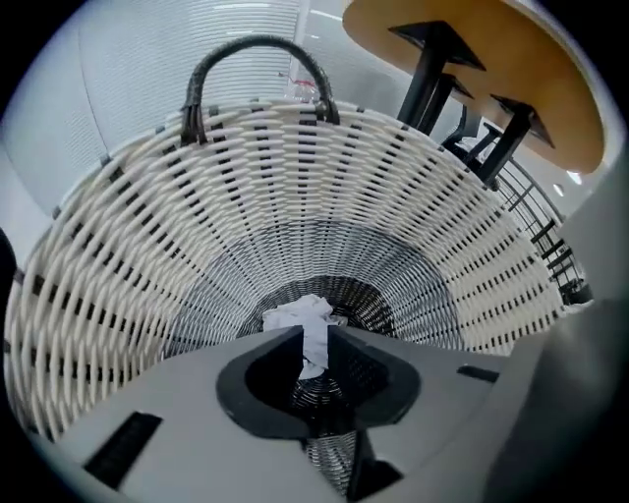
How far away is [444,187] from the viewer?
13.8cm

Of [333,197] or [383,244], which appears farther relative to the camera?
[383,244]

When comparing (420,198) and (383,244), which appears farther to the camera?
(383,244)

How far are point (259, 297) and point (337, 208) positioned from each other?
0.195 meters

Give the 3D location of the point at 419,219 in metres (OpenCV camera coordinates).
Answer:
(0.148, -0.049, 0.185)

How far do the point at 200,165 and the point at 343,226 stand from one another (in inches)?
7.34

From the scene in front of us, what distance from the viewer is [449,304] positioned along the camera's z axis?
19.1 centimetres

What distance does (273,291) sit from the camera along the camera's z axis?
0.265 metres

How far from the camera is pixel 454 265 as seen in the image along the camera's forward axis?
0.189 meters

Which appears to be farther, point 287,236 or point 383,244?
point 383,244

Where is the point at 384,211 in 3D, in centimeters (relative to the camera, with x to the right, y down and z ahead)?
(9.5, -5.8, 18.9)

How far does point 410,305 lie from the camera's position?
0.877ft

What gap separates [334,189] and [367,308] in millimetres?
319

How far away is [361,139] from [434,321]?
30.0 centimetres

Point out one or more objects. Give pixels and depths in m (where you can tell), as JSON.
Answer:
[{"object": "cloth", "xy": [295, 316]}, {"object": "basket", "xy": [295, 177], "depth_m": 0.145}]

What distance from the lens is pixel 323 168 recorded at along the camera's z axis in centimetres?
14.2

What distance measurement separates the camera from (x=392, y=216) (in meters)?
0.193

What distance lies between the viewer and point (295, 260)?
24.9 centimetres
